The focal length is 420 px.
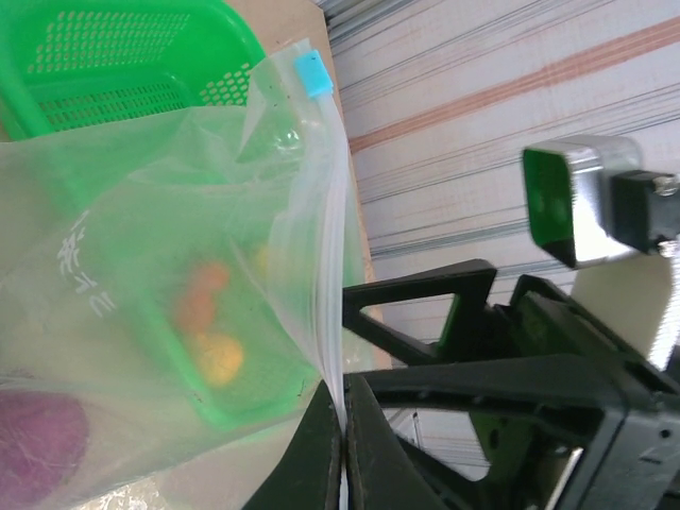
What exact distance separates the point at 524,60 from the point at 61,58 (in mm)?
647

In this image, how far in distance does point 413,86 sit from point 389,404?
2.434 ft

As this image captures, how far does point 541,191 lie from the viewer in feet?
0.512

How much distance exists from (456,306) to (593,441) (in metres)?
0.086

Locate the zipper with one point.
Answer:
[332,276]

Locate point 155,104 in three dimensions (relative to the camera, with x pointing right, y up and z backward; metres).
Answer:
(-0.187, 0.153, -0.426)

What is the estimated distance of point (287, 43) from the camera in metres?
0.657

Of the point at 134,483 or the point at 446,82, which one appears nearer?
the point at 134,483

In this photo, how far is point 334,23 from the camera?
815mm

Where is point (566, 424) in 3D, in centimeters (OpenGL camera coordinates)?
(6.6, -4.9, -11.7)

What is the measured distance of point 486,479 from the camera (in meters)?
0.136

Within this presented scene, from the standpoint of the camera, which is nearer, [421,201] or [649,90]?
[649,90]

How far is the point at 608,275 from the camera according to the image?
154mm

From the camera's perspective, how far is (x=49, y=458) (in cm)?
29.4

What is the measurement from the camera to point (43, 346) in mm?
306

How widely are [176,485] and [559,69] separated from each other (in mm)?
754

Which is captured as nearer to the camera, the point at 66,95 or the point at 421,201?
the point at 66,95

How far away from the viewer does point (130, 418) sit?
33.3 centimetres
